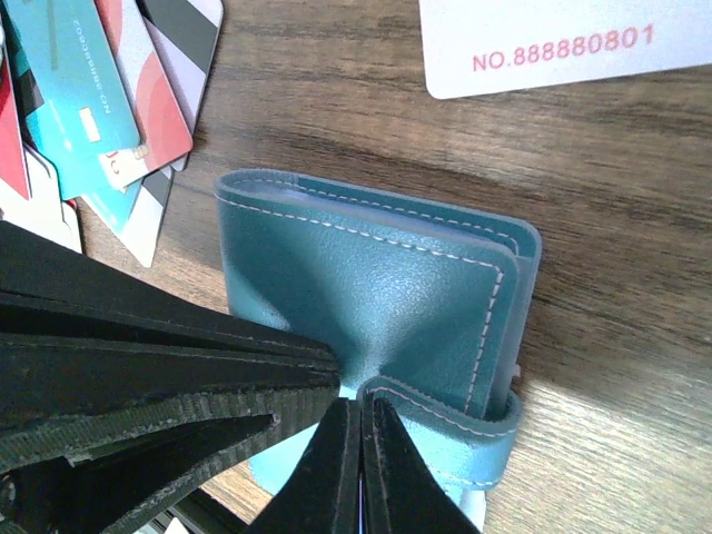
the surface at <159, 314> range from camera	8.5 centimeters
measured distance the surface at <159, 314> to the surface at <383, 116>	6.1 centimeters
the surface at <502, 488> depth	11.5 centimeters
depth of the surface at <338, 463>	6.6 centimeters
